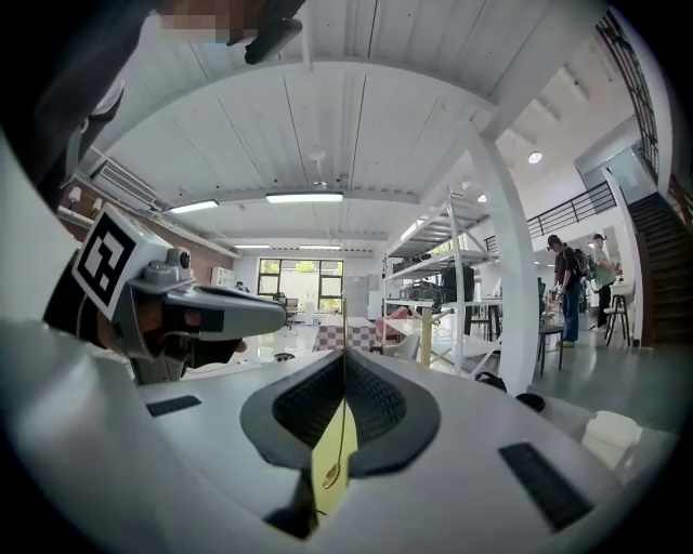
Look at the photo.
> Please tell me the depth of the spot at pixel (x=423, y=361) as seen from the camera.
I'd estimate 0.3 m.
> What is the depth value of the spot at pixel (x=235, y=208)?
3.0 m or so.
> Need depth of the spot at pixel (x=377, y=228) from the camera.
I'd say 4.2 m.
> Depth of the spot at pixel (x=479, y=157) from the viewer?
Roughly 1.2 m from the viewpoint.
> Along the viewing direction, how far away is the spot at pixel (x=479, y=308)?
4.0 m, roughly.
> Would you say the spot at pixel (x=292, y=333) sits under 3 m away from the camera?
no
